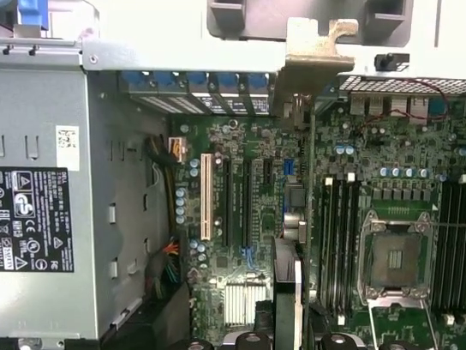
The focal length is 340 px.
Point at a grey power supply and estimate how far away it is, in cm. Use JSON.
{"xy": [44, 219], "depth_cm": 20.1}
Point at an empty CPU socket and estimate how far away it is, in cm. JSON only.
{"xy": [395, 258], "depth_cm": 35.6}
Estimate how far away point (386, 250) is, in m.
0.353
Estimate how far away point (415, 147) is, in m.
0.342
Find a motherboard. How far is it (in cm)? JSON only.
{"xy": [258, 159], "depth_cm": 34.3}
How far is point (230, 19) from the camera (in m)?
0.321
